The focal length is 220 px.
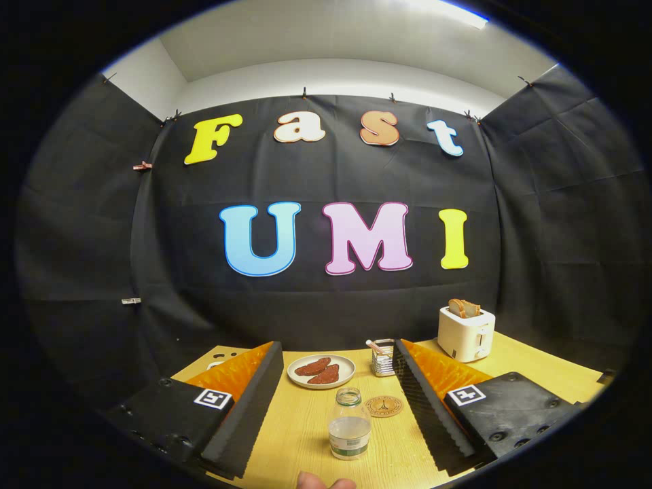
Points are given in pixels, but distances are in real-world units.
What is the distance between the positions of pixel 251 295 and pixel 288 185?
48.6cm

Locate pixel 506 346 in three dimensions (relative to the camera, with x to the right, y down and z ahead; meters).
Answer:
(0.595, 0.383, 0.478)

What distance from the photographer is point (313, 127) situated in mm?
875

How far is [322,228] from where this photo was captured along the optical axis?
80.1cm

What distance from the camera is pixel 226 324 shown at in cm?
73.6

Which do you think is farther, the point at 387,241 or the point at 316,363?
the point at 387,241

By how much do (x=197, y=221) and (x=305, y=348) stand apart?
69.4 centimetres

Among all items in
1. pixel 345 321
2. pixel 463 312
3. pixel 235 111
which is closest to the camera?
pixel 463 312

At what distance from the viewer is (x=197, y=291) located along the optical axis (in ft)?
2.44

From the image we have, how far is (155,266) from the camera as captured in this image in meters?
0.74

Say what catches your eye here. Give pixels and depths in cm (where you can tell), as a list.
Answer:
- toaster (466, 333): 47.1 cm
- bottle (348, 424)
- desk (301, 435)
- plate (321, 372): 53.2 cm

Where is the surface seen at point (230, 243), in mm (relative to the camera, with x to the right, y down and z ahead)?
(-351, -7, 766)

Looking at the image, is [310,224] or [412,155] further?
[412,155]

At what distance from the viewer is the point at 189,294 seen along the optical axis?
742 millimetres

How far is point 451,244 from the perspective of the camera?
2.804ft

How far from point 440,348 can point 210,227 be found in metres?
0.97

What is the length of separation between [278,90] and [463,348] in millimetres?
1544

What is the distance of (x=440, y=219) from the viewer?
864 mm
